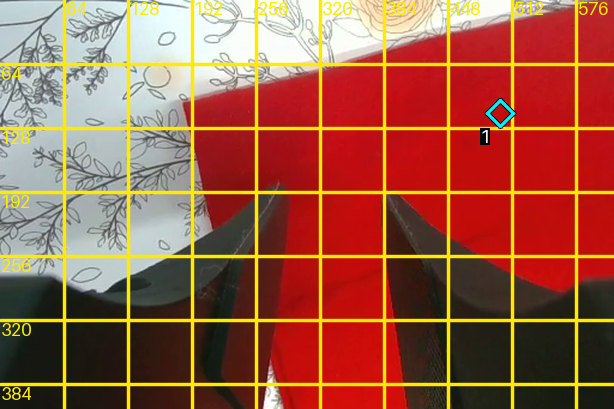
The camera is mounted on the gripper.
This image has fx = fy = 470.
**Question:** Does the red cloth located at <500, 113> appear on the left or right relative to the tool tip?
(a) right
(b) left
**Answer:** (a)

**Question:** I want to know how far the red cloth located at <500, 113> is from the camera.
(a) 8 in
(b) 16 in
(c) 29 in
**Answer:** (a)

